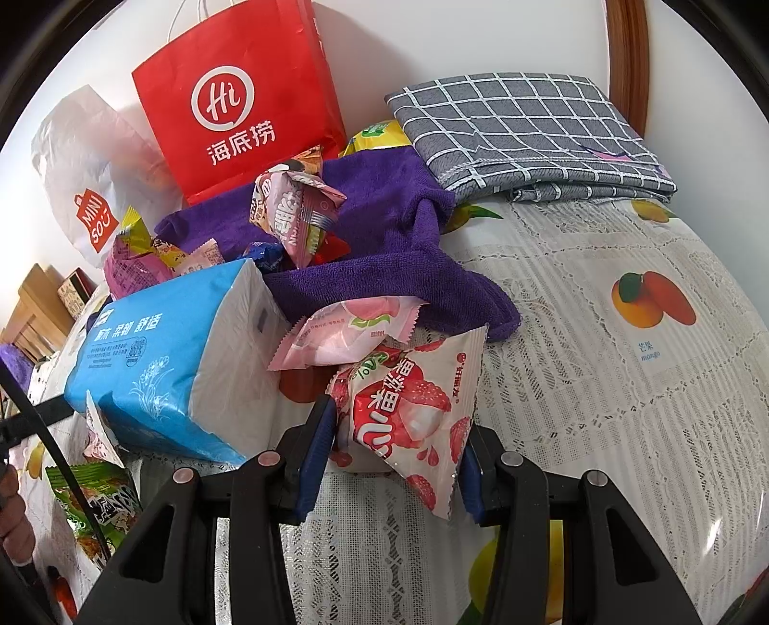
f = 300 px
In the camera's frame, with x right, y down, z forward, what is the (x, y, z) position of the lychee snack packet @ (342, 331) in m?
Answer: (-0.020, 0.002, 0.125)
